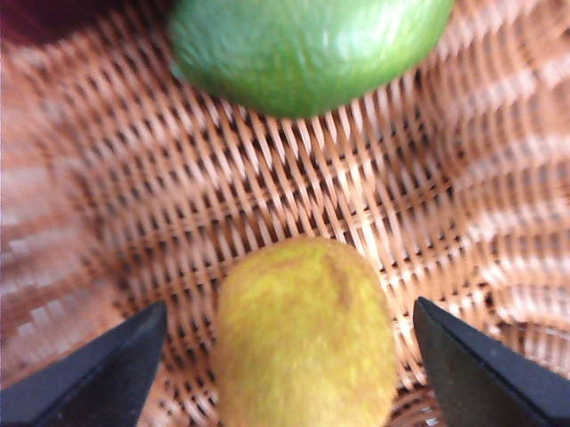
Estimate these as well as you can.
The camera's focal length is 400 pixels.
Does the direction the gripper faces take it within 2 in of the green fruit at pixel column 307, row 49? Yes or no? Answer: no
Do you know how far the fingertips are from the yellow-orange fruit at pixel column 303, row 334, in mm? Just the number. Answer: 17
